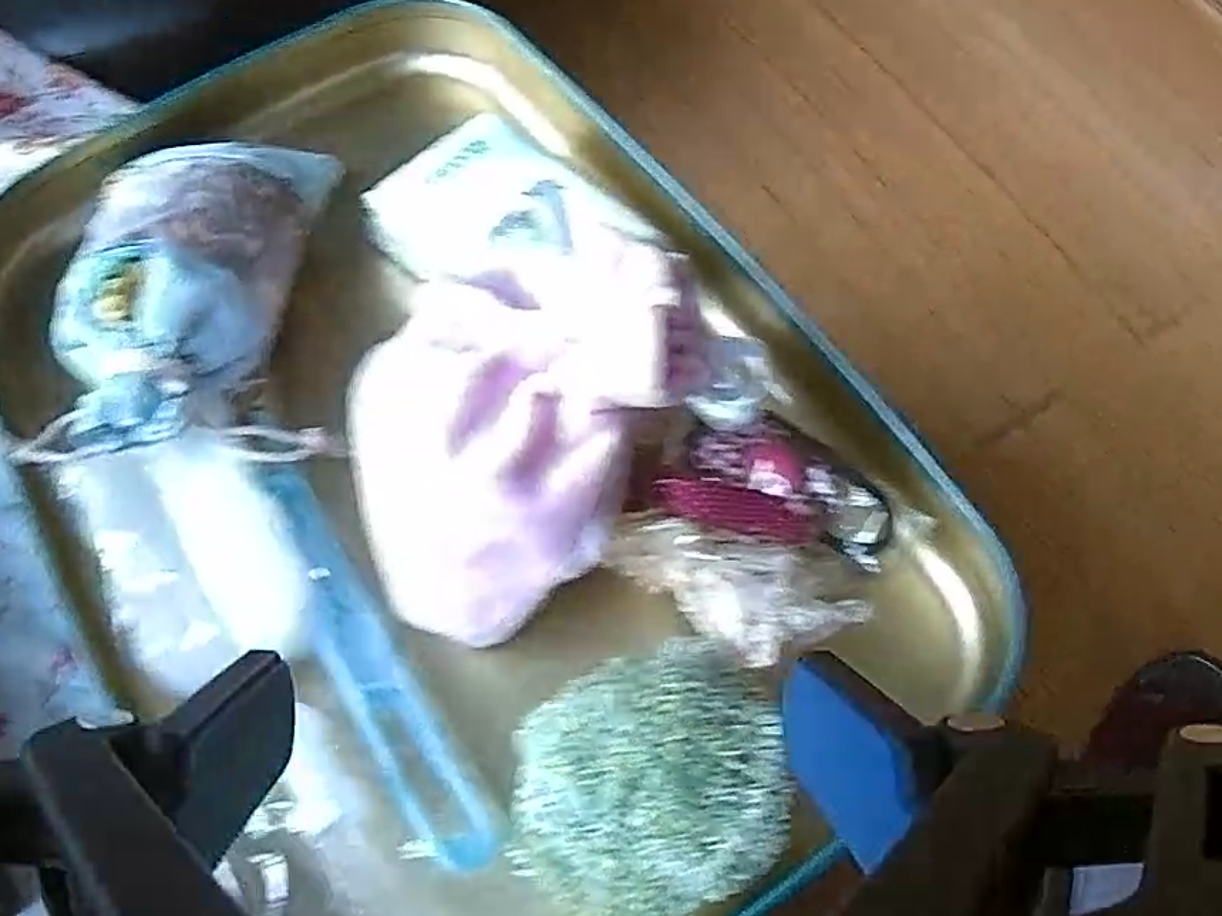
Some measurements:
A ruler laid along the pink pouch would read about 0.100 meters.
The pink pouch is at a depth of 0.218 meters.
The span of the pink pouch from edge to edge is 0.064 meters.
